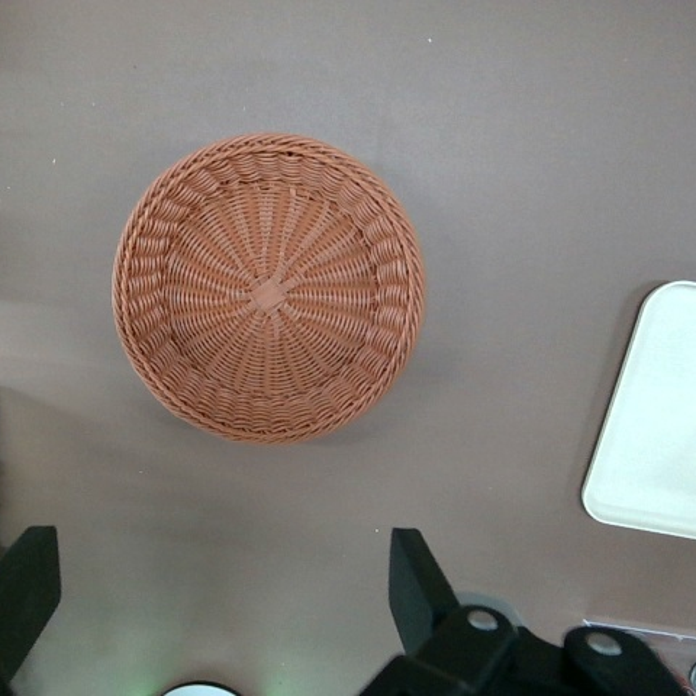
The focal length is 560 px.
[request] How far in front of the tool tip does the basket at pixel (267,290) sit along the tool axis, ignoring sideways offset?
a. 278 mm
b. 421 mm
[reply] b. 421 mm
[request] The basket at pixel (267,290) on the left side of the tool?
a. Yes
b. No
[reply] b. No
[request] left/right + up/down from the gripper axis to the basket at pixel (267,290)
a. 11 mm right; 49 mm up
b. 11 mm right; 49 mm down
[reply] a. 11 mm right; 49 mm up
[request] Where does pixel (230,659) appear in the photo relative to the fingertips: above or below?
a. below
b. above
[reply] a. below
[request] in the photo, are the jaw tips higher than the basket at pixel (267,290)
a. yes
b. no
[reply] b. no
